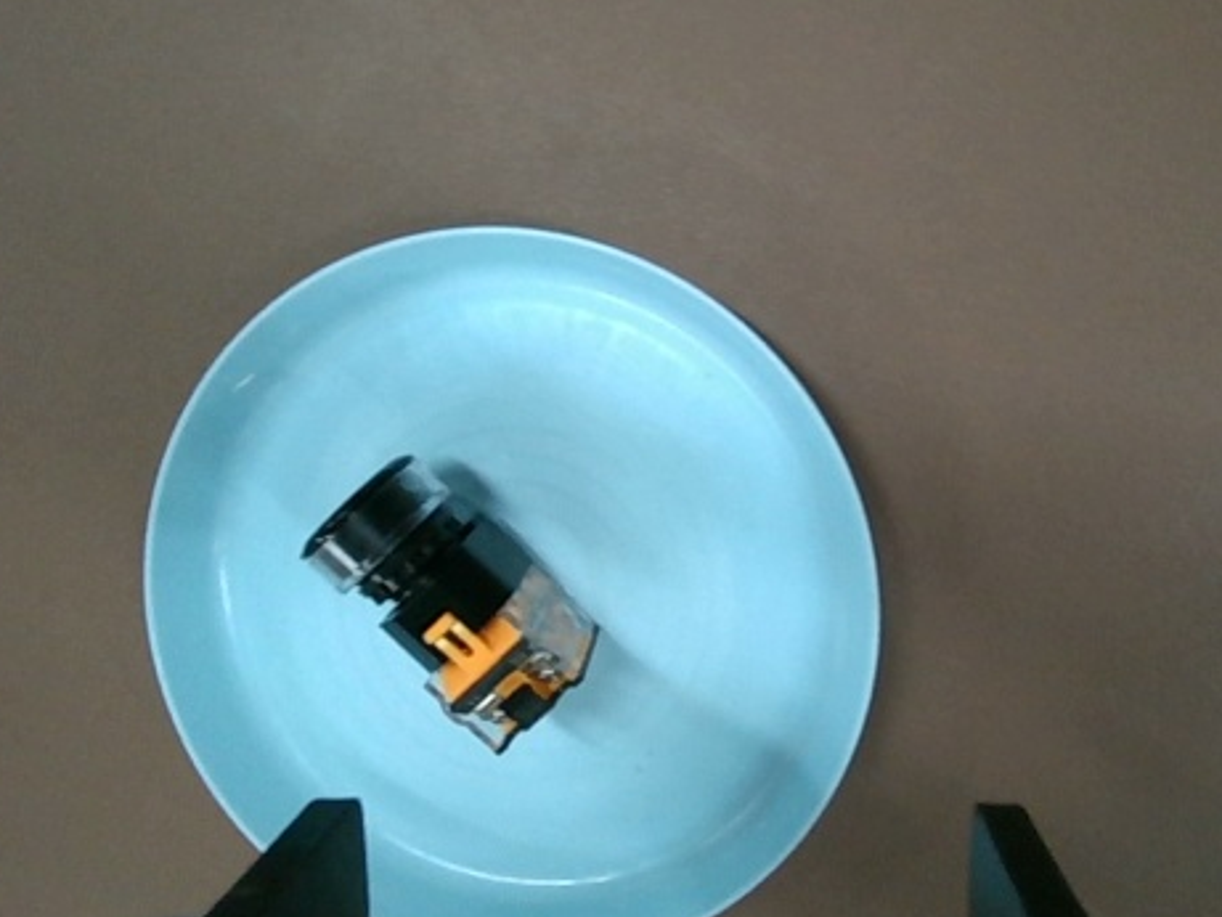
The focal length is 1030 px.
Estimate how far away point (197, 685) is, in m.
0.267
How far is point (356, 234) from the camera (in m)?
0.264
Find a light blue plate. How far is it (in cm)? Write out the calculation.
Location: (584, 393)
Endpoints: (208, 375), (820, 810)
Size in pixels = sqrt((820 - 208)^2 + (810 - 375)^2) = 751 px
True size ≈ 18.6 cm
Depth = focal length * true size / size in pixels = 1030 * 18.6 / 751 = 25.5 cm
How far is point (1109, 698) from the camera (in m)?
0.257
